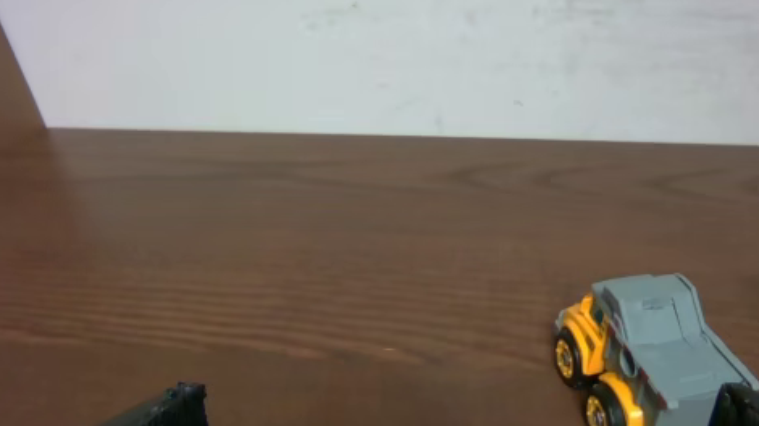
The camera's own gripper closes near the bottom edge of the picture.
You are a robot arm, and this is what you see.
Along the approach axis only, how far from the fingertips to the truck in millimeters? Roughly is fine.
119 mm.
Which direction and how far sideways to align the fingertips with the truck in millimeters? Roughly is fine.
Right: 92 mm.
